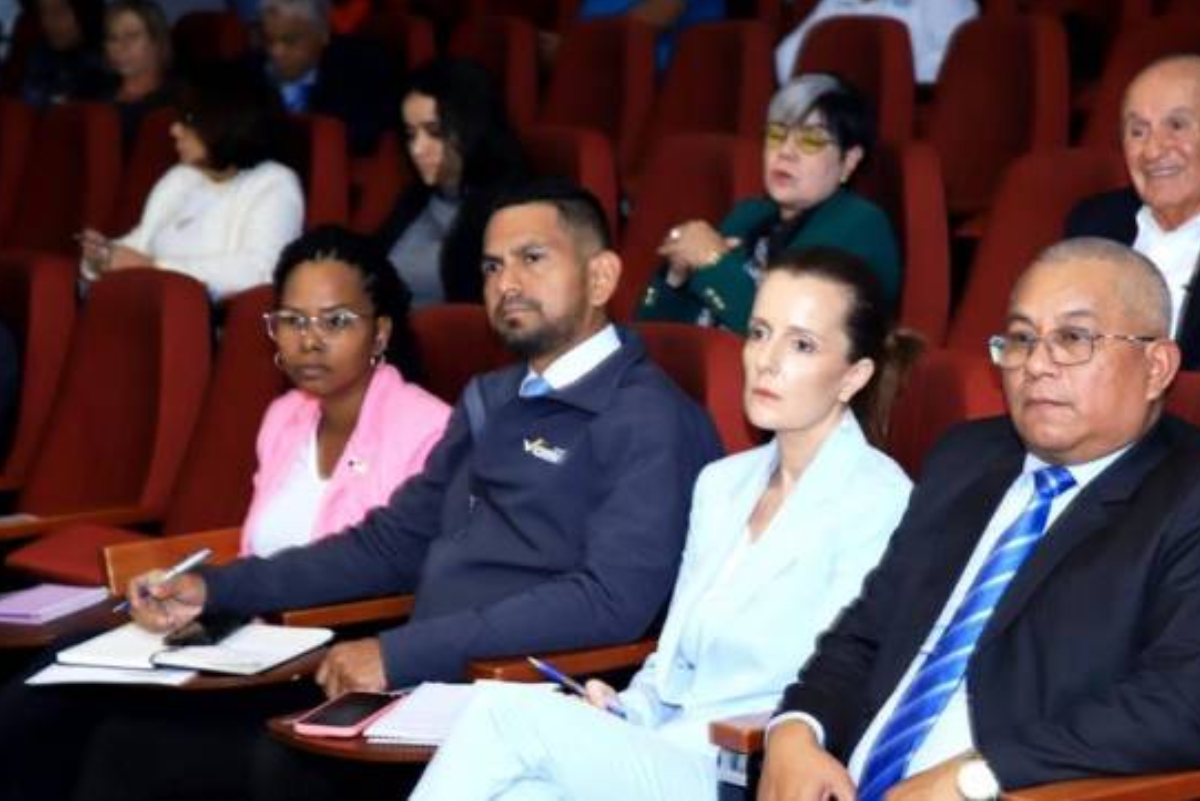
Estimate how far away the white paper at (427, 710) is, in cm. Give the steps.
Edges: (363, 736), (477, 686)
Physical size parallel to the image plane ≈ 14.4 cm
Size in the image = √((477 - 363)² + (736 - 686)²) = 124 px
Focal length ≈ 2410 px
Distance from the camera = focal length · physical size / size in the image = 2410 · 14.4 / 124 = 279.9 cm
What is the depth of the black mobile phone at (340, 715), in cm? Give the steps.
Edges: (297, 733), (402, 695)
Physical size parallel to the image plane ≈ 13.2 cm
Size in the image = √((402 - 297)² + (733 - 695)²) = 112 px
Distance from the camera = focal length · physical size / size in the image = 2410 · 13.2 / 112 = 284.0 cm
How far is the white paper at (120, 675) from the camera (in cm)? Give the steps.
Edges: (33, 674), (194, 677)
Physical size parallel to the image plane ≈ 20.6 cm
Size in the image = √((194 - 33)² + (677 - 674)²) = 161 px
Distance from the camera = focal length · physical size / size in the image = 2410 · 20.6 / 161 = 308.4 cm
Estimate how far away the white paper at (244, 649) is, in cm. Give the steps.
Edges: (153, 661), (334, 634)
Physical size parallel to the image plane ≈ 23.4 cm
Size in the image = √((334 - 153)² + (661 - 634)²) = 183 px
Distance from the camera = focal length · physical size / size in the image = 2410 · 23.4 / 183 = 308.2 cm
